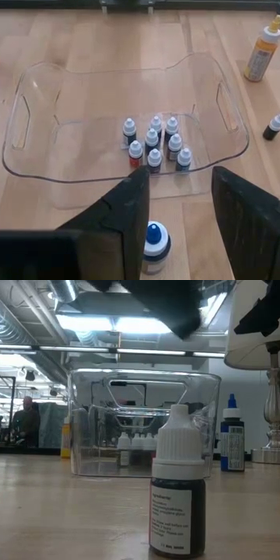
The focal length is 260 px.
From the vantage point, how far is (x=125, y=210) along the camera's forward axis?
2.75 inches

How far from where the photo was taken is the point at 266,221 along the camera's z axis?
61mm

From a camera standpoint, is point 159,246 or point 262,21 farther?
point 262,21

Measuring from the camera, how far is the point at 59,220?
0.331 meters

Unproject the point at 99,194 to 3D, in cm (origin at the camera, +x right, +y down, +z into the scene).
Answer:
(-5.3, 7.2, 35.2)

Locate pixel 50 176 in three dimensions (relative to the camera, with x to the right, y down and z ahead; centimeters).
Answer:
(-12.3, 5.0, 36.8)

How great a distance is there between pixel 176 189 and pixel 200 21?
44.6cm

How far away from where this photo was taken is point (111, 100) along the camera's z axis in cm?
45.7

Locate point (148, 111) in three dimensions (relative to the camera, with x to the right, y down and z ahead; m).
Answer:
(0.015, -0.049, 0.442)

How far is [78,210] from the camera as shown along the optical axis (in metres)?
0.337

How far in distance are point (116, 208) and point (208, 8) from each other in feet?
2.283

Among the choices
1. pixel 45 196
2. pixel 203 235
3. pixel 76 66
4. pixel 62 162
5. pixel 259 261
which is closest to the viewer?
pixel 259 261

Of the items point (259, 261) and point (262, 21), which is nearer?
point (259, 261)

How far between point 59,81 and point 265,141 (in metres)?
0.369

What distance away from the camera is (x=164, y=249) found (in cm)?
23.4

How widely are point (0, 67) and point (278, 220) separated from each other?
56.1cm

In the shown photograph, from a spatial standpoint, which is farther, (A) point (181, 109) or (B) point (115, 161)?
(A) point (181, 109)

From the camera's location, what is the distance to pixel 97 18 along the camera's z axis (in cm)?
62.1

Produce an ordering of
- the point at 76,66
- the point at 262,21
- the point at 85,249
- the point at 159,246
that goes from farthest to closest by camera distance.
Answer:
the point at 262,21
the point at 76,66
the point at 159,246
the point at 85,249

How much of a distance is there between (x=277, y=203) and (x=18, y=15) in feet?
2.328

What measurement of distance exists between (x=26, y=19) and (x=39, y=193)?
1.490 ft

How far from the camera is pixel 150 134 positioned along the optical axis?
1.165ft

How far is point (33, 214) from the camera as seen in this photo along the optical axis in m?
0.336
